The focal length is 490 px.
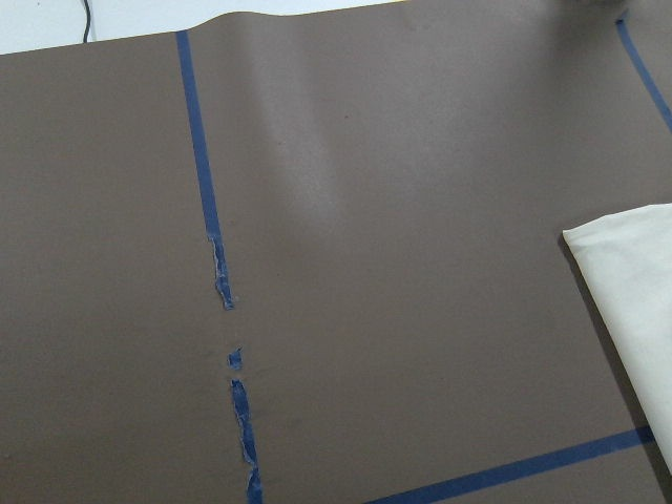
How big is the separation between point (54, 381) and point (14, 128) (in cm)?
20.6

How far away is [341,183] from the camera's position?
15.03 inches

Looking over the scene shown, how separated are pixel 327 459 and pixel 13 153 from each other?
327mm

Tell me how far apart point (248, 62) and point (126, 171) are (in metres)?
0.140

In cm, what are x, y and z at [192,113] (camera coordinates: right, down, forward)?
(-11.7, -11.5, 39.7)

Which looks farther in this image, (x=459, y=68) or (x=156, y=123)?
(x=459, y=68)

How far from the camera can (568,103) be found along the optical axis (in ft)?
1.386

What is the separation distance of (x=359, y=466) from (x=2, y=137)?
0.364 m

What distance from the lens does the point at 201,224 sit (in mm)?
363

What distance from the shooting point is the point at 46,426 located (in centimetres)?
30.7

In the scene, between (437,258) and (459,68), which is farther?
(459,68)

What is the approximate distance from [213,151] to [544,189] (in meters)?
0.264

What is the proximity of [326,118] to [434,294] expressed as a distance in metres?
0.170

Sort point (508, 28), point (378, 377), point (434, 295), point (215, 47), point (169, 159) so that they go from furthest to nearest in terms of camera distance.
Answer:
1. point (508, 28)
2. point (215, 47)
3. point (169, 159)
4. point (434, 295)
5. point (378, 377)

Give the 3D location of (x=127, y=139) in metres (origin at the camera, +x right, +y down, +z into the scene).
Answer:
(-0.165, -0.091, 0.386)

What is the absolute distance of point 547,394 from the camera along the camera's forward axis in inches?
13.02

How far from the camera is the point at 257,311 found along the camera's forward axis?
1.120ft

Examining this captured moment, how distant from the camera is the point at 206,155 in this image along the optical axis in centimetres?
38.4

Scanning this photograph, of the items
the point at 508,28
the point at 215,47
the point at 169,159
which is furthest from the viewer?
the point at 508,28

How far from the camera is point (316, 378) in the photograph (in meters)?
0.327

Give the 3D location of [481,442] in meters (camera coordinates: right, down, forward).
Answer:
(0.094, 0.122, 0.318)

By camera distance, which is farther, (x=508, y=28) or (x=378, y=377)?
(x=508, y=28)

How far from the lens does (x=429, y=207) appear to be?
378mm
